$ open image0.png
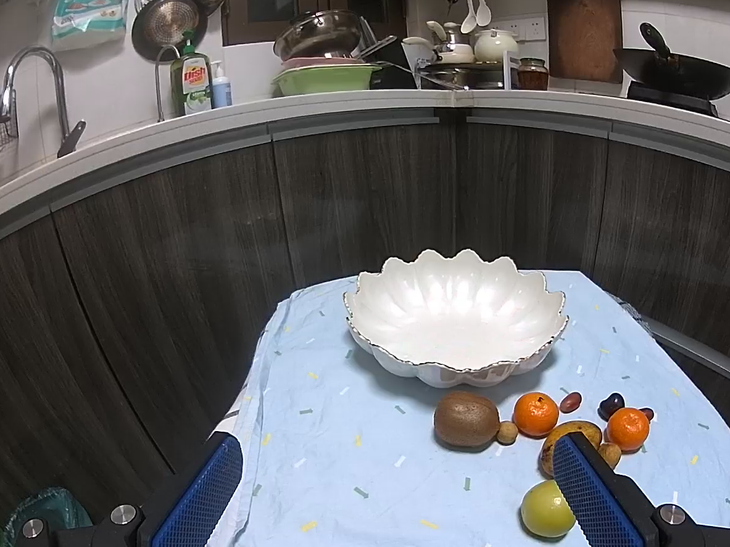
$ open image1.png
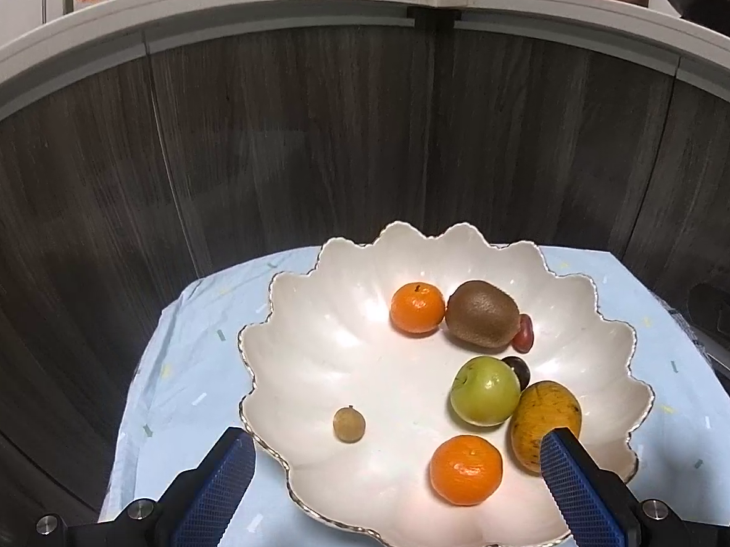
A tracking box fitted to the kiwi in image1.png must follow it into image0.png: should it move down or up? Down.
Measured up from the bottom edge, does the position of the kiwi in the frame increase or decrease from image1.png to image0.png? Decrease.
